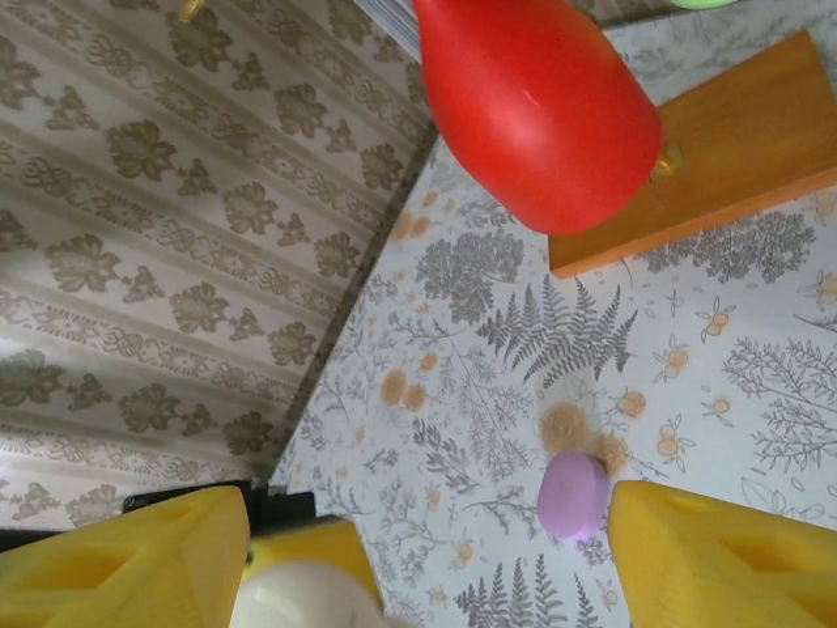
### how far to the wooden stand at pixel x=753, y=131 from gripper tips in each direction
(Unit: cm) Return JSON. Count right and up and forward as positive.
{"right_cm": 23, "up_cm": 4, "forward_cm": 30}

